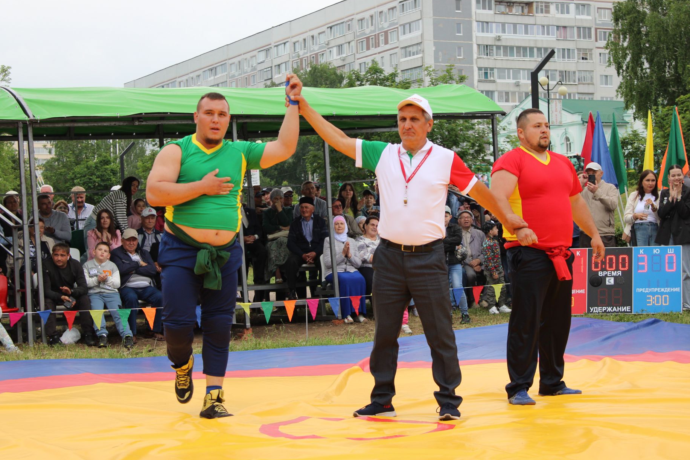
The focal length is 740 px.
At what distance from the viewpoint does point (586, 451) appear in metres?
3.34

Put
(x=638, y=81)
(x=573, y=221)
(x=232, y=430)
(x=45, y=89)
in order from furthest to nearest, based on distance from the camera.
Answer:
1. (x=638, y=81)
2. (x=45, y=89)
3. (x=573, y=221)
4. (x=232, y=430)

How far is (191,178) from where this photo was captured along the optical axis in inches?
180

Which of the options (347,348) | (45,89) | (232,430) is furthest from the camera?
(45,89)

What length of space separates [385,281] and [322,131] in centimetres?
103

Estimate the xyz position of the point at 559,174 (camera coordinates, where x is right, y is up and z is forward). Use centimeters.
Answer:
(145, 37, 495)

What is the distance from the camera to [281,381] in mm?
6132

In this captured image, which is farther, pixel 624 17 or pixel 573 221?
pixel 624 17

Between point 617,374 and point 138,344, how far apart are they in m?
5.95

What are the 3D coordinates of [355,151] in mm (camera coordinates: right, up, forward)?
(64, 498, 4654)

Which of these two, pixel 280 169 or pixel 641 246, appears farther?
pixel 280 169

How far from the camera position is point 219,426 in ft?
13.8

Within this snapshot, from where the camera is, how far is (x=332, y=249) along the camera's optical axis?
10391 millimetres

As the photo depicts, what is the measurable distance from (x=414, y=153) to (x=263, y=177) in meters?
51.5

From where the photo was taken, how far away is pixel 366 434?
387 cm

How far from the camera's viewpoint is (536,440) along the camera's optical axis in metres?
3.55

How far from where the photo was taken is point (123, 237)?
985 cm

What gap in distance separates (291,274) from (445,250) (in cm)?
228

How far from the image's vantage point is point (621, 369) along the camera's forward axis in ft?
19.3

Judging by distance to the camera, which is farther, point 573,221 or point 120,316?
point 120,316

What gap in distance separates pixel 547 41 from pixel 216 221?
76.9m

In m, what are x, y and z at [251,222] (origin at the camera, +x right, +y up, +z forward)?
(-1.45, 0.11, 11.43)

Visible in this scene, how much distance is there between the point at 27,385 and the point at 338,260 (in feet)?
17.4
